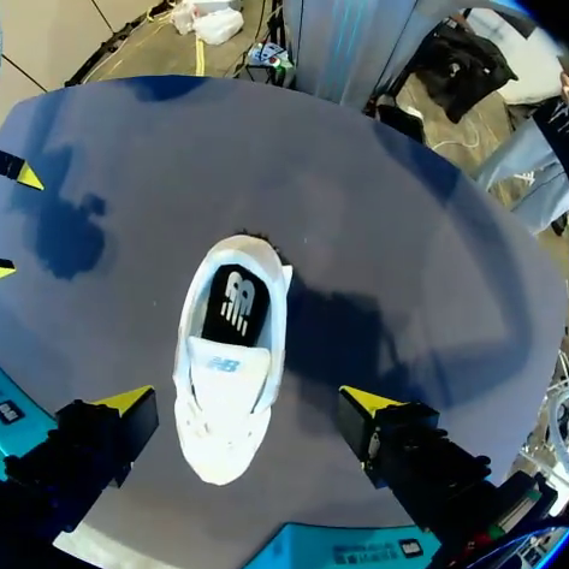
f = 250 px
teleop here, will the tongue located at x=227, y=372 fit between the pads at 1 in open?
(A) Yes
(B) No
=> (B) No
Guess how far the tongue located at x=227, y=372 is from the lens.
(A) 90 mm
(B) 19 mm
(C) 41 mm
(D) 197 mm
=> (D) 197 mm
